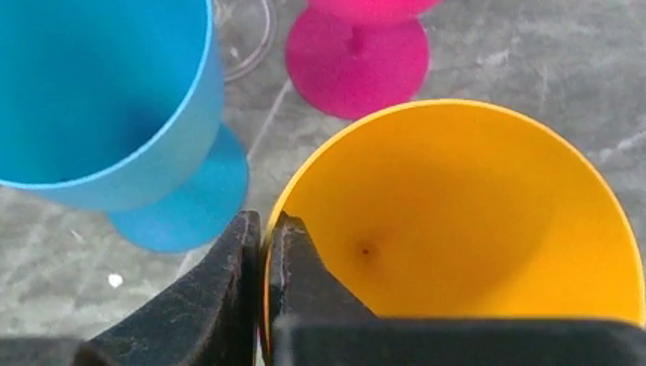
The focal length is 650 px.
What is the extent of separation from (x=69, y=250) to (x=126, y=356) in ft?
0.857

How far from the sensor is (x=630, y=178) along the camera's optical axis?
32.8 centimetres

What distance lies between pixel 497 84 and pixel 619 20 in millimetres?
77

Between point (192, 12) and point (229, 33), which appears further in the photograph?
point (229, 33)

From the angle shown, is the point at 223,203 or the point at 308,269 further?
the point at 223,203

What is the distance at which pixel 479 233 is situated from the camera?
177mm

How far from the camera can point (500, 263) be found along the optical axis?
0.579ft

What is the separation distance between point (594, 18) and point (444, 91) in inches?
3.62

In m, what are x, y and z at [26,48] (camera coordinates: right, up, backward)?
(-0.097, 0.044, -0.205)

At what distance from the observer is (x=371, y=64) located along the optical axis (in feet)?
1.100

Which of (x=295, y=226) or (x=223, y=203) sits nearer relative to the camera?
(x=295, y=226)

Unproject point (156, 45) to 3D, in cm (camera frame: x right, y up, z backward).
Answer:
(-6.2, 5.1, -23.5)

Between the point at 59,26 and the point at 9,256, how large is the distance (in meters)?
0.149

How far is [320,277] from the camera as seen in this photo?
10.7 centimetres

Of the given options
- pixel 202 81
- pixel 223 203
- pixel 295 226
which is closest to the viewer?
pixel 295 226

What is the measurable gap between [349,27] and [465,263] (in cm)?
18.6

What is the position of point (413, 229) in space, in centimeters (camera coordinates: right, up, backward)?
(2.6, -1.3, -19.0)

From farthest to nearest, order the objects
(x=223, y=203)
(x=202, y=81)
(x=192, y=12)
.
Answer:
(x=223, y=203) > (x=192, y=12) > (x=202, y=81)

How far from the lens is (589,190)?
0.141 m

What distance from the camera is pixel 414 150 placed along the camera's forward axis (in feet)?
0.502

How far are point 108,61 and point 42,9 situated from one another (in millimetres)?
38

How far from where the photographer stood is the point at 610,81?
0.339m

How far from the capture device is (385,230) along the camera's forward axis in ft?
0.629
